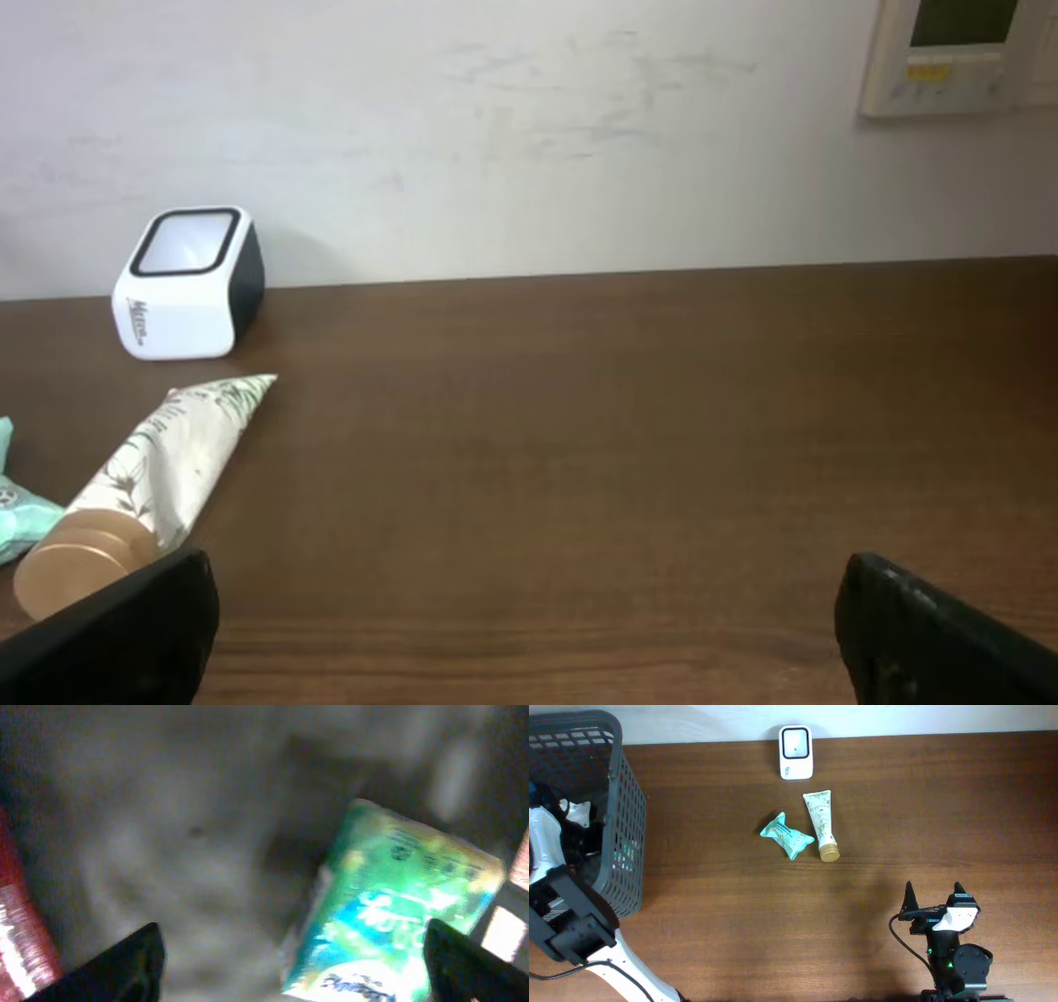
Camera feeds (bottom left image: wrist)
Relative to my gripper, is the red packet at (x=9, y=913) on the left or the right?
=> Easy: left.
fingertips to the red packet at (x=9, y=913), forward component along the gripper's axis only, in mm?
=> Still 12 millimeters.
